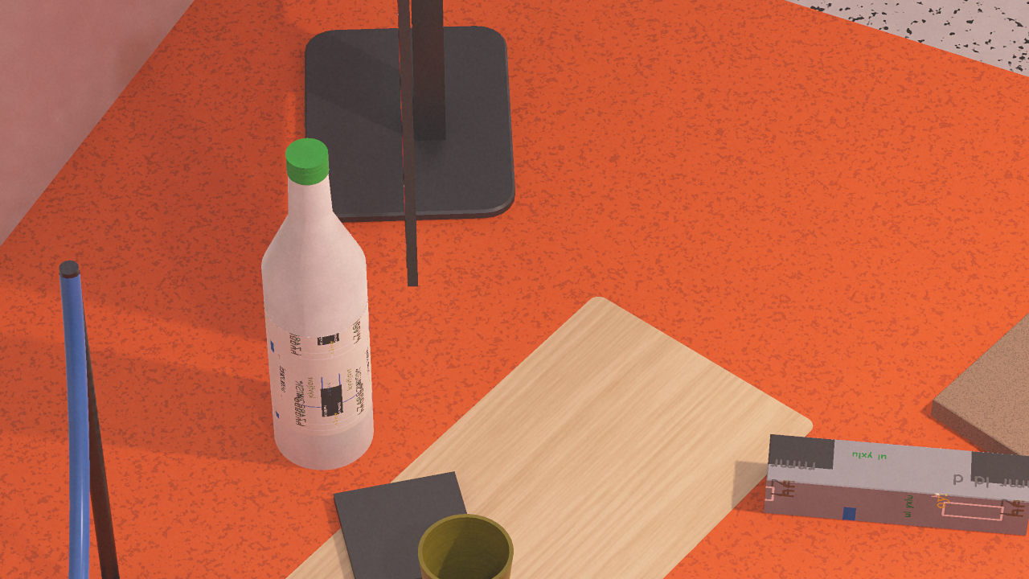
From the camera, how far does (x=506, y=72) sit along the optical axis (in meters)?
2.997

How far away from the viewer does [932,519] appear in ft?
8.761

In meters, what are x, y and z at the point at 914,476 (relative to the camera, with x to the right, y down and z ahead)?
(0.296, 0.138, 2.660)

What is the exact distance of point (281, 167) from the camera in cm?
293.6

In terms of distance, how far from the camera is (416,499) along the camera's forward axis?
8.815 ft

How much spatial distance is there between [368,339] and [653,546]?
261 mm

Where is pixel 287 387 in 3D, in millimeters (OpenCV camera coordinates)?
(-168, 72, 2659)

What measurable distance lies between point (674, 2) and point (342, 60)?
0.963 ft

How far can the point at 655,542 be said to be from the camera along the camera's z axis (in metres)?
2.669

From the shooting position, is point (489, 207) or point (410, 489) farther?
point (489, 207)

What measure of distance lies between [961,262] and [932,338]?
0.087m

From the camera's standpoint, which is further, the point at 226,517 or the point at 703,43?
the point at 703,43

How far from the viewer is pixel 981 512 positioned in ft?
8.723

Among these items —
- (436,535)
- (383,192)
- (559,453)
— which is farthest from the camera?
(383,192)

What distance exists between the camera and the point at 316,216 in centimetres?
254.8

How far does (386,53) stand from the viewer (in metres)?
3.013

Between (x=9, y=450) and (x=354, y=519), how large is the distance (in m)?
0.275
